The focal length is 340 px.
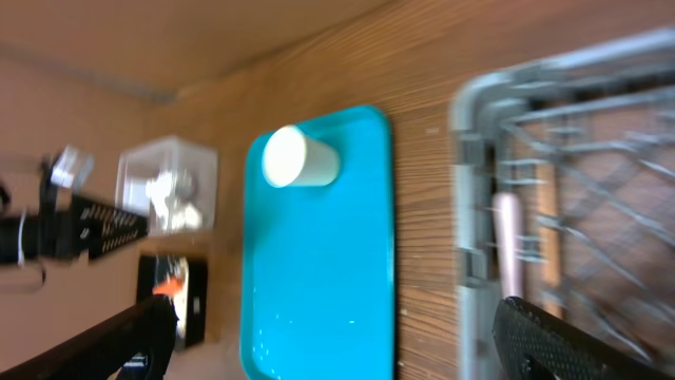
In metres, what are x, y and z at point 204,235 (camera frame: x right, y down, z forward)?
(-0.279, 0.102, 0.731)

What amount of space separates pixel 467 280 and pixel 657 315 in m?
0.146

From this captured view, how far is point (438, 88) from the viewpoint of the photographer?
403mm

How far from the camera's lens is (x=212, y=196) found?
2.293ft

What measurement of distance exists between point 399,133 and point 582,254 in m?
0.230

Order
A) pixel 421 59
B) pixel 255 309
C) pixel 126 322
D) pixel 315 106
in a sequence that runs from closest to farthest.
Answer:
pixel 126 322, pixel 421 59, pixel 315 106, pixel 255 309

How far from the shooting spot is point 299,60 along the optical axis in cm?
57.7

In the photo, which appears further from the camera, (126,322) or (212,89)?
(212,89)

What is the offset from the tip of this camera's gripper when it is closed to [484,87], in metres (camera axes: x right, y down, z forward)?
(0.117, -0.114, 0.172)

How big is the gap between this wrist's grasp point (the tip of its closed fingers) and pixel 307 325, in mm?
440

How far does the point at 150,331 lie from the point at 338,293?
1.325 feet

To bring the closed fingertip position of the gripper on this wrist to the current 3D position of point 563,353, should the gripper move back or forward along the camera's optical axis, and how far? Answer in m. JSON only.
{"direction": "back", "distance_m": 0.027}

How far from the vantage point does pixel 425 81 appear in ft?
1.358

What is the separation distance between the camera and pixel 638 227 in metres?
0.270

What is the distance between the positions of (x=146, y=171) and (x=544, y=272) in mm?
872

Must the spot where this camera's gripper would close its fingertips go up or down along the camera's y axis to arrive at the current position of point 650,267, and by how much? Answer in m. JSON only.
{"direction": "down", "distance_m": 0.027}

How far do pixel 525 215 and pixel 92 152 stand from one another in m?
1.008

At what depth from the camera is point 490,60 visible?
0.364 meters

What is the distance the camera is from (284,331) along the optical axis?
53.3 cm

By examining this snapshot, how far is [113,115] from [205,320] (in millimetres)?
622

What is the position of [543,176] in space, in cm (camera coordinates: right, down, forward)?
(18.7, -1.0, 30.4)

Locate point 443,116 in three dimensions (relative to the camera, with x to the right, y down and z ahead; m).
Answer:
(0.126, -0.083, 0.395)

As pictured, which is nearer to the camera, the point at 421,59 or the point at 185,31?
the point at 421,59

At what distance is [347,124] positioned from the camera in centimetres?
48.5

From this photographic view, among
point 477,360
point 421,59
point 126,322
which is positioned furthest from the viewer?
point 421,59

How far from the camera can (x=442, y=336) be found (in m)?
0.372

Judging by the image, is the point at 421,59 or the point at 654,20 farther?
the point at 421,59
